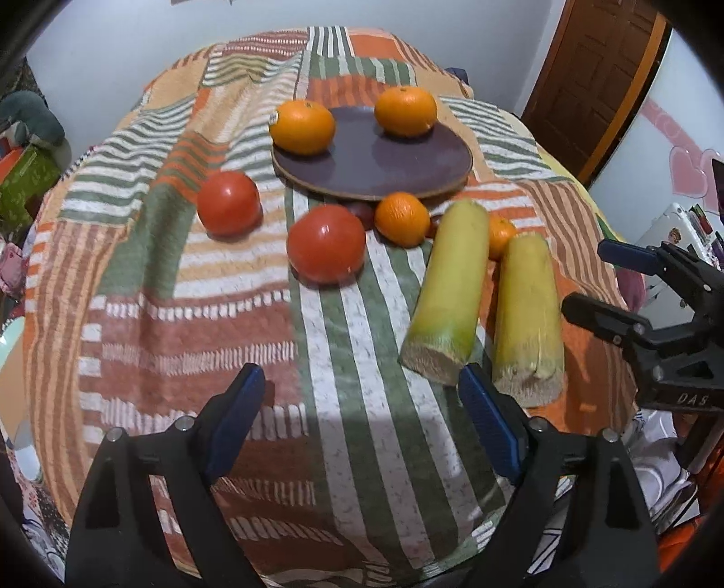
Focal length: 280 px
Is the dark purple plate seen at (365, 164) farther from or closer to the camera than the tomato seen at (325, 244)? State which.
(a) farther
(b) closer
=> (a)
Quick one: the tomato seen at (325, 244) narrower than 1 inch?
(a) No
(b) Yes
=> (a)
